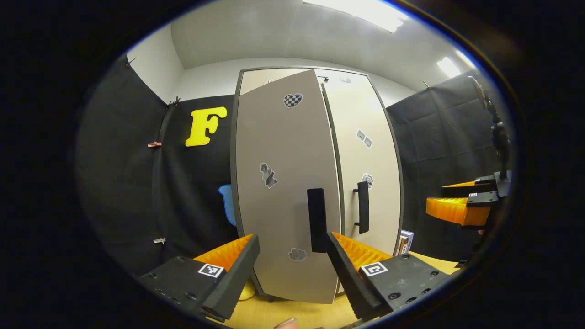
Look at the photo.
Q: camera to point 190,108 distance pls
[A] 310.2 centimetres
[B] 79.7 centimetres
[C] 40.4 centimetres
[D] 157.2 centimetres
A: B
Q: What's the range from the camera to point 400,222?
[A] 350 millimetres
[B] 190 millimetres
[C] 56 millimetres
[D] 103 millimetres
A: A
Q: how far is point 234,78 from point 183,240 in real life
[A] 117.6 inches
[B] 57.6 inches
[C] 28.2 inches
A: B
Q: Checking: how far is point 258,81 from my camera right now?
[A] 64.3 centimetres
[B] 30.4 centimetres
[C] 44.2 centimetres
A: C
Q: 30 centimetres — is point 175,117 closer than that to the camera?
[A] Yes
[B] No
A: B
